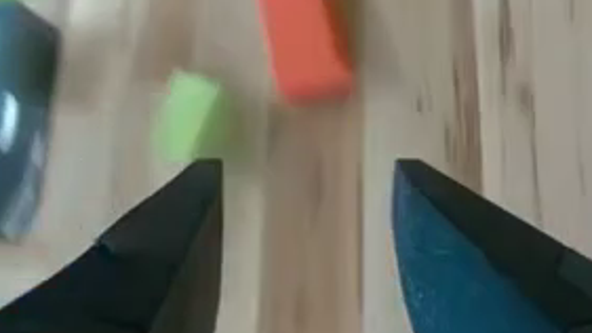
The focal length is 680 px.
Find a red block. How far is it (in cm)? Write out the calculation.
Position in the image: (304, 34)
Opposite edges: (266, 32), (338, 17)
Apparent size = √((338 − 266)² + (32 − 17)²) = 74 px
Physical size ≈ 3.2 cm
Distance from the camera = focal length × physical size / apparent size = 680 × 3.2 / 74 = 29.4 cm
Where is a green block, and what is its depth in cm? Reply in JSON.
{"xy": [192, 119], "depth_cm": 29.3}
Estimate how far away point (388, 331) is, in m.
0.235
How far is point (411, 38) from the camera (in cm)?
26.8
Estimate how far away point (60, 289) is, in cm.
6.5
